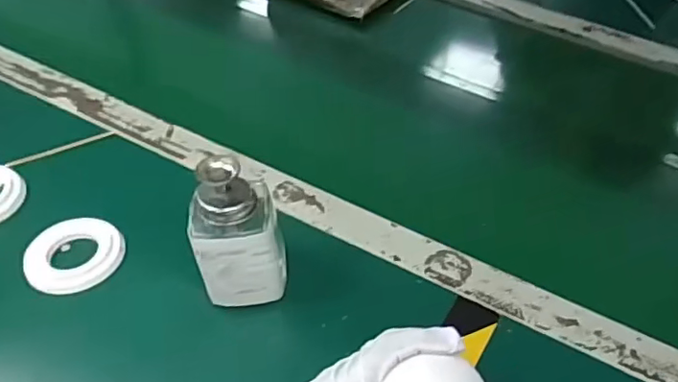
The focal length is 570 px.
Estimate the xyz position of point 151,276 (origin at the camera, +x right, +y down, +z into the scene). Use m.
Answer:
(-0.224, 0.108, 0.733)

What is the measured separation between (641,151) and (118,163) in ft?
3.755

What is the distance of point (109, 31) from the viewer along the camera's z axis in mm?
1416

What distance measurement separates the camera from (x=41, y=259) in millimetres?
497

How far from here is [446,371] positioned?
0.335m

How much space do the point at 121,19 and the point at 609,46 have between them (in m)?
1.074

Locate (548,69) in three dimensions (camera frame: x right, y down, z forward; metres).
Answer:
(0.515, -0.296, 1.357)

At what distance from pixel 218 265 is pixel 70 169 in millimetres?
375

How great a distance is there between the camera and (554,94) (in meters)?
1.354

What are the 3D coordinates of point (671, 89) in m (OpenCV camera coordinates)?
(0.706, -0.216, 1.131)

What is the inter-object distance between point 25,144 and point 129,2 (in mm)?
856

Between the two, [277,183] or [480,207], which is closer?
[277,183]

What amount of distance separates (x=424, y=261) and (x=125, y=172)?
1.345ft

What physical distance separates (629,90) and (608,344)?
0.956 m

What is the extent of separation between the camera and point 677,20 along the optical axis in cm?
79.5

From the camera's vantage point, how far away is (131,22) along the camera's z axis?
139.0 centimetres

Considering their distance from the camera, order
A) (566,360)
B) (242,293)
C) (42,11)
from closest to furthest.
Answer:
(566,360) < (242,293) < (42,11)

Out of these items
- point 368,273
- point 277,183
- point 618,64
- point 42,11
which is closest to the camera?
point 368,273

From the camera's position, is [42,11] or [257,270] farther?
[42,11]

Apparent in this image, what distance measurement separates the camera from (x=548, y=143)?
142.5 centimetres

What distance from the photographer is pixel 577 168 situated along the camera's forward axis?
1.417 meters

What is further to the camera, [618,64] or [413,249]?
[618,64]

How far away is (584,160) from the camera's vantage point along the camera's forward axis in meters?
1.390
